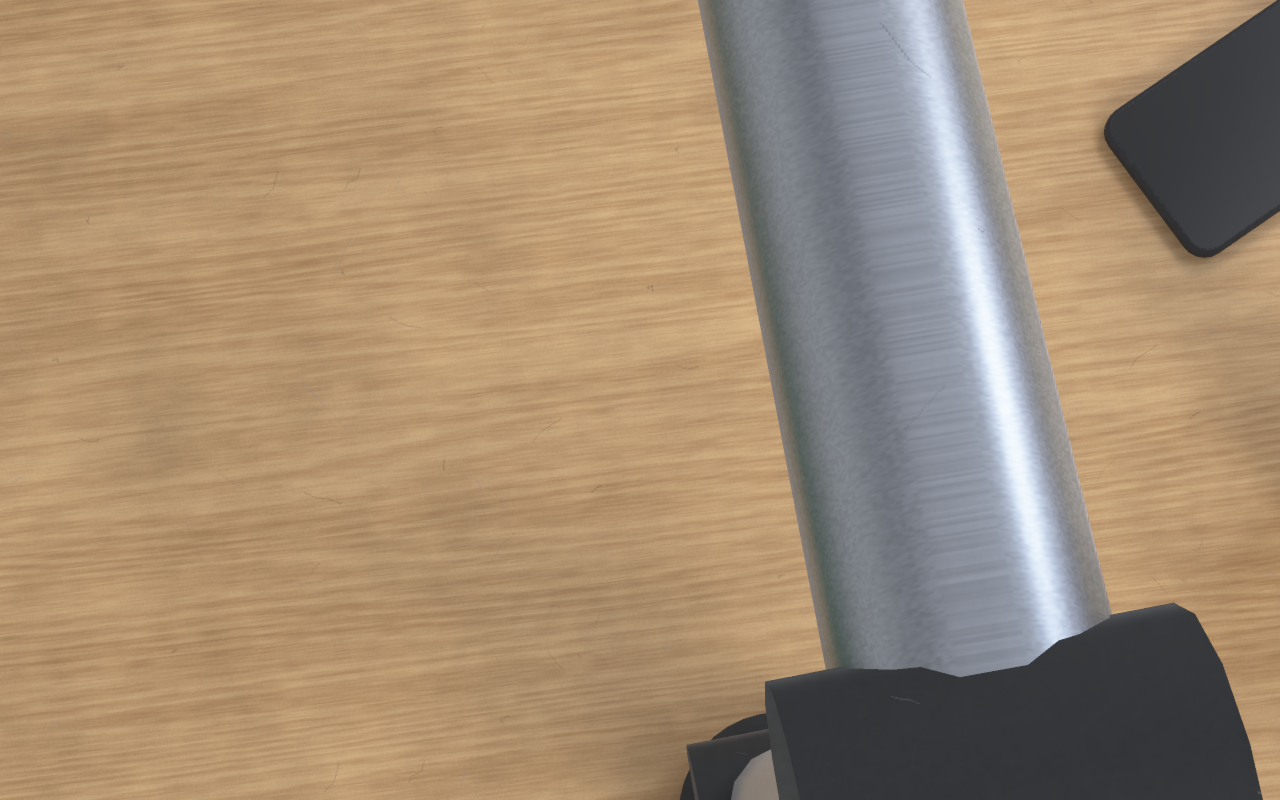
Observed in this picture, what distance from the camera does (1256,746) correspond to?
1038 mm

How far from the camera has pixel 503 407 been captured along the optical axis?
1.062 m

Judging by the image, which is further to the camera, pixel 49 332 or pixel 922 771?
pixel 49 332

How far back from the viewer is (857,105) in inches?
16.71

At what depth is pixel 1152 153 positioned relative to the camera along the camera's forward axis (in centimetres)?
107.1

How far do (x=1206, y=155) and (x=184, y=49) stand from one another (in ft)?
1.366

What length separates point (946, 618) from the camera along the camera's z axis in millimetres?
387

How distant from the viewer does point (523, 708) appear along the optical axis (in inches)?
40.98

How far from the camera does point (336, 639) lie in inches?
41.17

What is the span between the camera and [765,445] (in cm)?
105.9

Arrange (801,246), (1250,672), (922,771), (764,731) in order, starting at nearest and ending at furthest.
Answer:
(922,771)
(801,246)
(764,731)
(1250,672)

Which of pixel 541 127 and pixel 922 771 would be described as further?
pixel 541 127

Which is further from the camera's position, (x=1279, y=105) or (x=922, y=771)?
(x=1279, y=105)

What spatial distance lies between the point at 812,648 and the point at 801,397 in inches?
25.15

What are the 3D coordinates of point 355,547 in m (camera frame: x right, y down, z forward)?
(-0.112, 0.058, 1.052)

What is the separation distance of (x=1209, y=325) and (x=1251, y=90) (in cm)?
9.7

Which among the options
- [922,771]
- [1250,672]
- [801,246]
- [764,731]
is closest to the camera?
[922,771]

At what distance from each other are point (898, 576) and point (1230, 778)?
0.056 m

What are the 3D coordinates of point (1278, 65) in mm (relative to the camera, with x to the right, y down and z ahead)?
(258, -135, 1078)

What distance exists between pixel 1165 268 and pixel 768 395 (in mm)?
168

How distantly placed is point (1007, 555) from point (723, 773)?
1.772 ft

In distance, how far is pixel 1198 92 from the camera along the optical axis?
107.6 cm

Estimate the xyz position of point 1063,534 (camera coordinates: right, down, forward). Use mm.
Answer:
(63, 20, 398)
